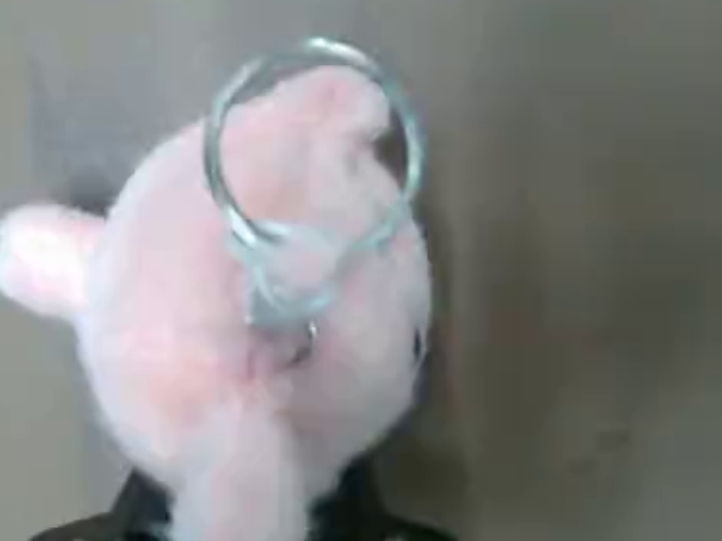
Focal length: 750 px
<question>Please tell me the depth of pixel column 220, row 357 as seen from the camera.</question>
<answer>Maybe 12.5 cm.</answer>
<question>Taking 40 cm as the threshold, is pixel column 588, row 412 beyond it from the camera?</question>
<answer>No</answer>
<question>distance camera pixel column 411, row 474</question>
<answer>That's 19.8 cm.</answer>
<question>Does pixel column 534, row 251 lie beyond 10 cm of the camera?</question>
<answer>Yes</answer>
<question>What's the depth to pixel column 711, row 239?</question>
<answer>18.7 cm.</answer>
